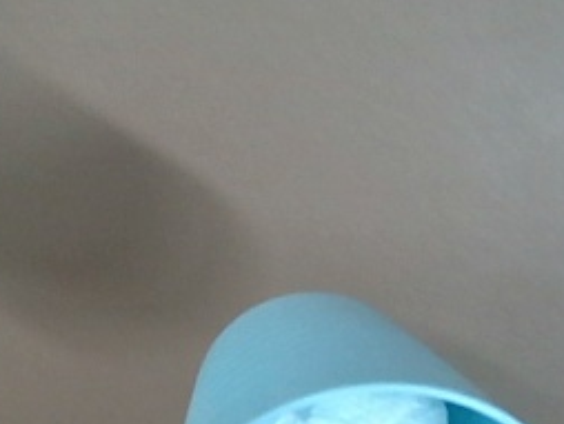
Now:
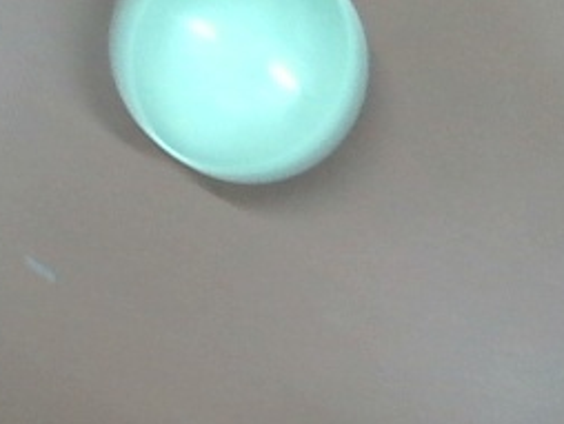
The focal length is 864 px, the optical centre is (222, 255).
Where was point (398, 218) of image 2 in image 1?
out of view
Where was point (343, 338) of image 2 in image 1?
out of view
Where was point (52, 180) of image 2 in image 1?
out of view
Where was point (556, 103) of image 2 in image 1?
out of view
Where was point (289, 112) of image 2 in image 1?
out of view
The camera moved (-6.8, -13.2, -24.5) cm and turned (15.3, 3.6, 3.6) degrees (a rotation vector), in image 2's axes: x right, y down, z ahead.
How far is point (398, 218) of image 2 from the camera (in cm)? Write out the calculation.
In image 1: out of view, so can't triangulate
Depth ≈ 54.0 cm
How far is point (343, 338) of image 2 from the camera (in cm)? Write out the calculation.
In image 1: out of view, so can't triangulate
Depth ≈ 53.9 cm
